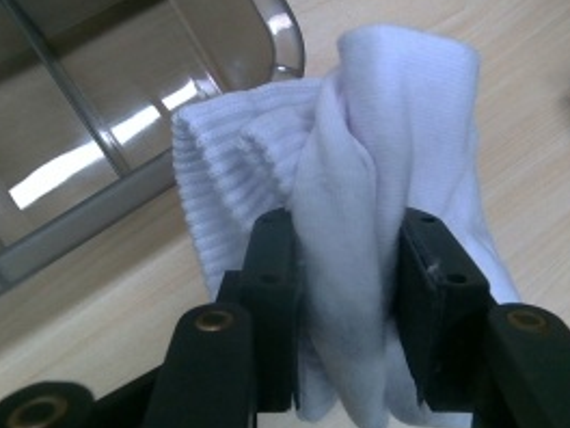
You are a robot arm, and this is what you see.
The actual distance between the bunched white sock at pixel (361, 139) and the spot at pixel (46, 152) is close to 6.0 inches.
The bunched white sock at pixel (361, 139) appears at a camera distance of 3.7 inches.
Measured from the camera, the spot at pixel (357, 316) is 3.6 inches away.
The depth at the spot at pixel (443, 191) is 4.4 inches.
The estimated depth of the spot at pixel (46, 152) from the camera is 7.7 inches.
From the spot at pixel (126, 243) to the spot at pixel (357, 316) it is 5.5 inches.
